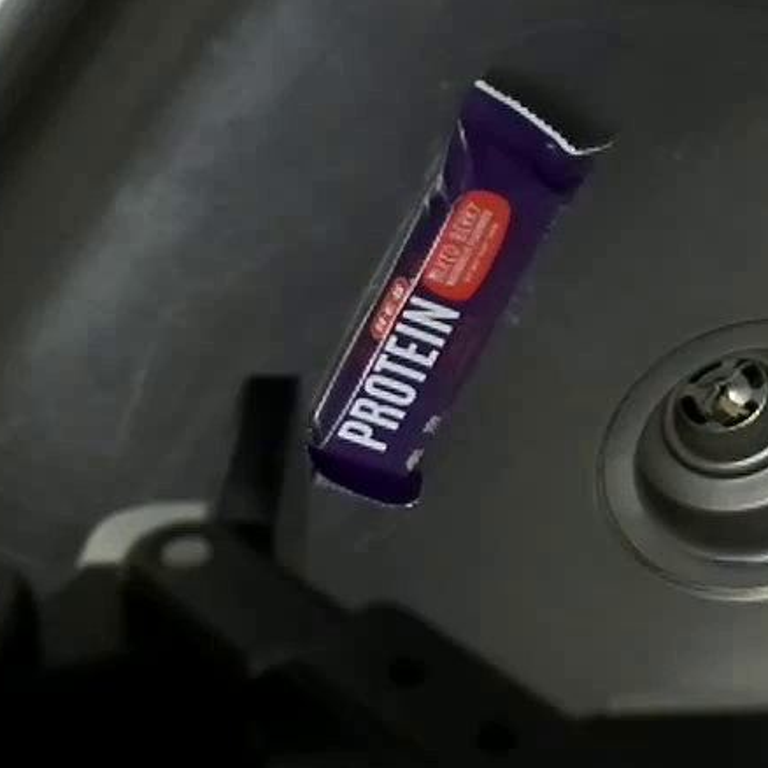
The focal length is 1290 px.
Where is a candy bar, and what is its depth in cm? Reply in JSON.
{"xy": [442, 304], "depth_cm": 40.9}
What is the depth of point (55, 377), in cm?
40.4
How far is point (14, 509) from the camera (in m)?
0.41
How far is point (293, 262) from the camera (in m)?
0.40
